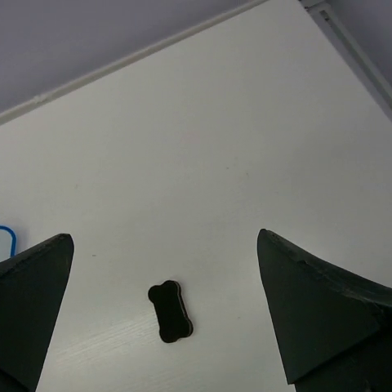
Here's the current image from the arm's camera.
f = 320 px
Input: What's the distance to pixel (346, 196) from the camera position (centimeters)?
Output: roughly 42 cm
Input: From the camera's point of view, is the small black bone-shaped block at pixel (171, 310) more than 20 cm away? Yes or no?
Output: yes
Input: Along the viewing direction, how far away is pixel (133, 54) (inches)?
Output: roughly 23 in
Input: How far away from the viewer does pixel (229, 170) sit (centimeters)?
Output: roughly 46 cm
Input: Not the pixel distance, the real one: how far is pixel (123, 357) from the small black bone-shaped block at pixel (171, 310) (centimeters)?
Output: roughly 8 cm
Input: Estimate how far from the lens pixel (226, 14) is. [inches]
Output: roughly 23 in
